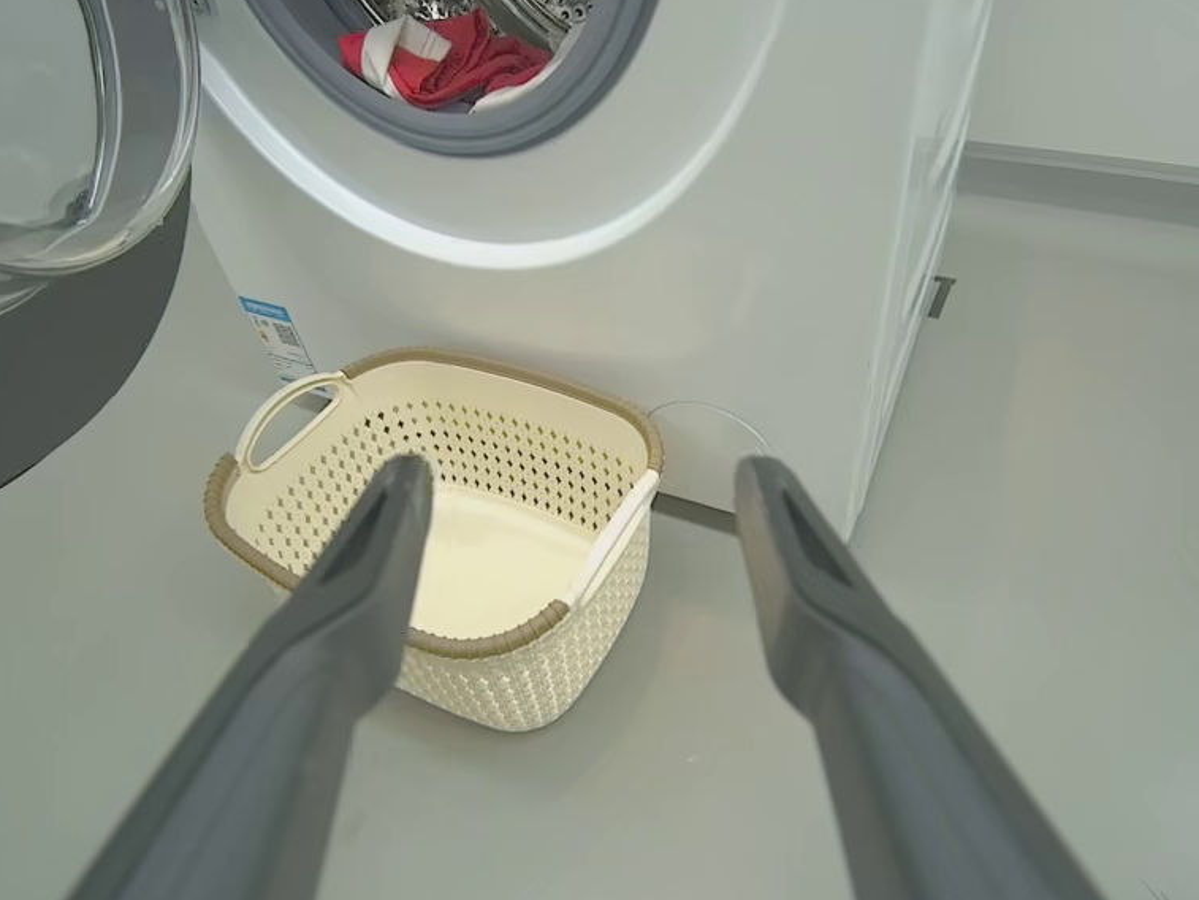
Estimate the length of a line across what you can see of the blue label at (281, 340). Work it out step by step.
Real size ≈ 7.9 cm
Endpoints: (261, 301), (300, 376)
Apparent size = √((300 - 261)² + (376 - 301)²) = 85 px
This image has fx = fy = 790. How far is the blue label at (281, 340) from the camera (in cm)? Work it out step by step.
Distance = focal length × real size / apparent size = 790 × 7.9 / 85 = 73.4 cm
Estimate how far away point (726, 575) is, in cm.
61.5
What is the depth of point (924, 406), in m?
0.729
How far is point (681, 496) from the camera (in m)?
0.642
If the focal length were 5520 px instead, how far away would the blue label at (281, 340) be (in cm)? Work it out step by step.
Distance = focal length × real size / apparent size = 5520 × 7.9 / 85 = 513.0 cm
